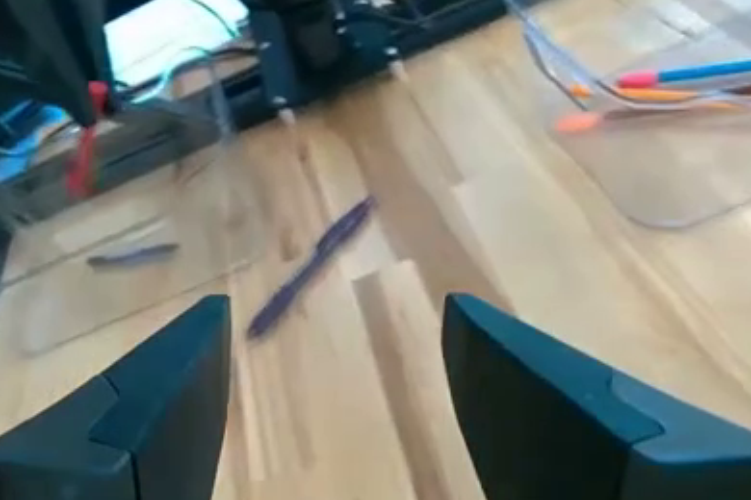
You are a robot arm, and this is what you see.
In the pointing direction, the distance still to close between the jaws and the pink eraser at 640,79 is 34.9 cm.
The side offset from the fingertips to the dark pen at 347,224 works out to 3.4 cm right.
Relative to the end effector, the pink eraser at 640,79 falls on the right.
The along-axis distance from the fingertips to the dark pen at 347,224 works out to 32.7 cm.
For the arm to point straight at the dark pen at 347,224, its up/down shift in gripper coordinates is 11.2 cm down.
